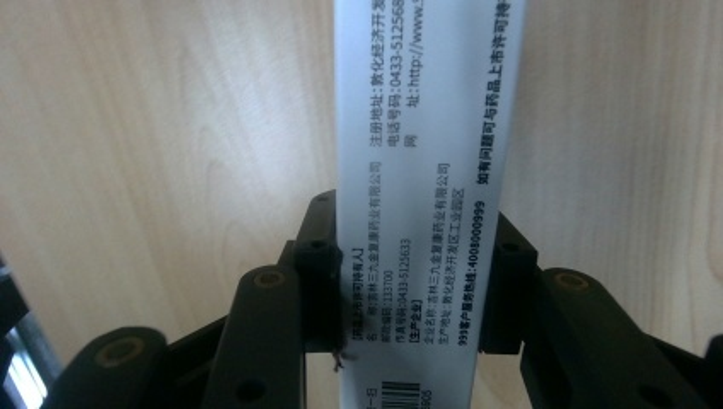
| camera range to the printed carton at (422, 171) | 67 millimetres |
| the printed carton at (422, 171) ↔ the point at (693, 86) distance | 145 millimetres |
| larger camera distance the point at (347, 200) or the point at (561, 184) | the point at (561, 184) |
